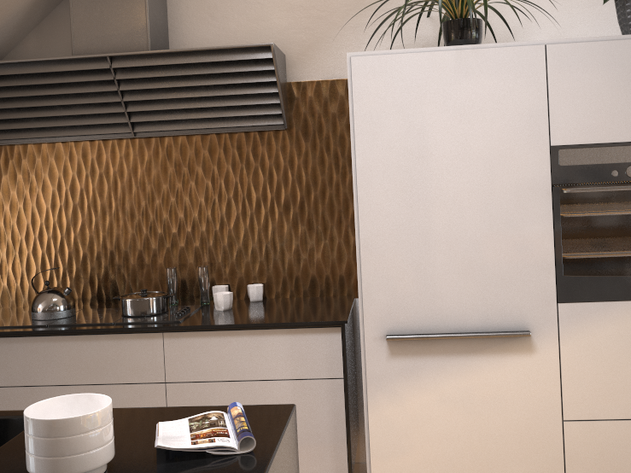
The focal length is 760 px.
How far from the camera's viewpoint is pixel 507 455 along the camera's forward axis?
295 cm

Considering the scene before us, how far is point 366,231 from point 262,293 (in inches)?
37.8

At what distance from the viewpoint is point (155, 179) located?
3.81 meters

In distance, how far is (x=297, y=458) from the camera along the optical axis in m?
2.08

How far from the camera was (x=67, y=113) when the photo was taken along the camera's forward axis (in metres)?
3.66

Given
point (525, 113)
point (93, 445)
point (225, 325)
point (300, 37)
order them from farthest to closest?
point (300, 37) → point (225, 325) → point (525, 113) → point (93, 445)

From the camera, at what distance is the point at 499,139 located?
2853 millimetres

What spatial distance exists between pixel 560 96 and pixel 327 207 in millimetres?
1317

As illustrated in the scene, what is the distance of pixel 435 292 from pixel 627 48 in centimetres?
117

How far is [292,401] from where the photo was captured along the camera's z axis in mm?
3215

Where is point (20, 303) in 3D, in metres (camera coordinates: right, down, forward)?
(-1.51, 0.34, 3.94)

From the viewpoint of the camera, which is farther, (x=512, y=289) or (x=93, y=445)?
(x=512, y=289)

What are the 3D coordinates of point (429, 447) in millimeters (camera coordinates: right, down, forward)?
(440, 815, 2985)

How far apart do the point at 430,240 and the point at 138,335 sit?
4.29ft

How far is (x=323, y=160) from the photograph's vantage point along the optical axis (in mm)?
3713

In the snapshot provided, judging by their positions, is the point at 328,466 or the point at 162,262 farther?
the point at 162,262

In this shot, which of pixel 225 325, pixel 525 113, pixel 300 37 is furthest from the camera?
pixel 300 37

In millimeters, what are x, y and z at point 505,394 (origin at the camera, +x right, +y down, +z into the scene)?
(727, 601, 2936)

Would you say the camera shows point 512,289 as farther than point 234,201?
No

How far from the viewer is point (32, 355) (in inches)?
131

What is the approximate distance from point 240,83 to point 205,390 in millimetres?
1483

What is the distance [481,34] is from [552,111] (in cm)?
52

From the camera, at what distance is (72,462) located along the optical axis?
1.59 m
